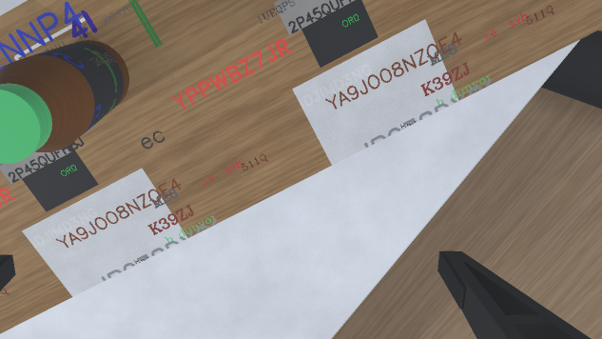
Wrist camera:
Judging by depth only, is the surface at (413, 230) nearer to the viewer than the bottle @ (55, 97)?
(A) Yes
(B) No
(B)

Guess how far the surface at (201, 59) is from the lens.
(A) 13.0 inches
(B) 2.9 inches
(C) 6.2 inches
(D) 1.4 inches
(A)

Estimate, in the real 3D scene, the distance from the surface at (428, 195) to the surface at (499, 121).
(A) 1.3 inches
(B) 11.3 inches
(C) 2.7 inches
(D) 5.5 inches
(C)

